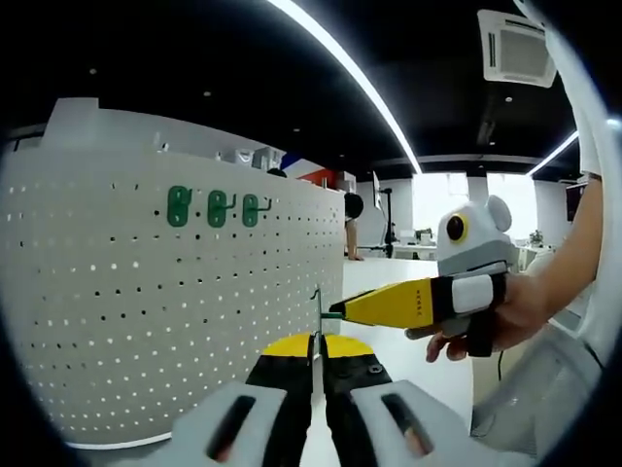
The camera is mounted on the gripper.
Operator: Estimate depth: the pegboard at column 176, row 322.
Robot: 0.6 feet
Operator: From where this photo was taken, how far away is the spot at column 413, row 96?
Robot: 7.4 feet
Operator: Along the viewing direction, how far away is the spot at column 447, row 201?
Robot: 15.0 feet
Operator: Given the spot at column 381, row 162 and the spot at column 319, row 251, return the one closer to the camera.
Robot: the spot at column 319, row 251
